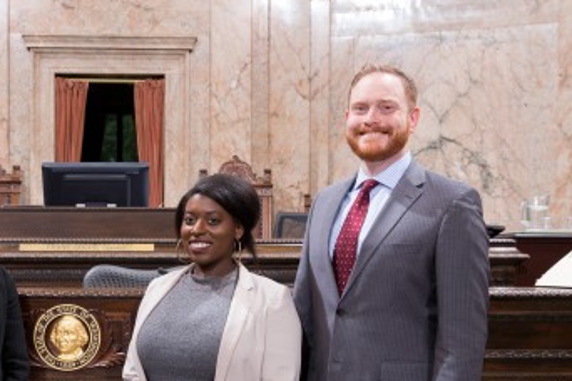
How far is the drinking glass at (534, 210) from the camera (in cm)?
971.9
